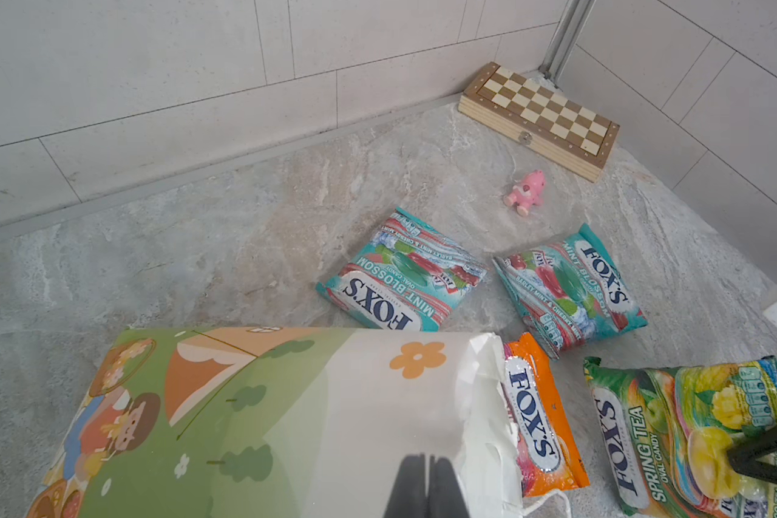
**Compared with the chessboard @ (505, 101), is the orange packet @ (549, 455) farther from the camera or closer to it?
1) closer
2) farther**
1

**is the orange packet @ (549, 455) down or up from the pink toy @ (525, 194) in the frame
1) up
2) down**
2

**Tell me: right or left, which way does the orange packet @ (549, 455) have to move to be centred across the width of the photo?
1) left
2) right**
1

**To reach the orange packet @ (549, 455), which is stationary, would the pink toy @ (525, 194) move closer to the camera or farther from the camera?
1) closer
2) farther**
1

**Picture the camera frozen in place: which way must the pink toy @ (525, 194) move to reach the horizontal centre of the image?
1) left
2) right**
1

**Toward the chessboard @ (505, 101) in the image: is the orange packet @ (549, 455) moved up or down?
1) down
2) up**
2

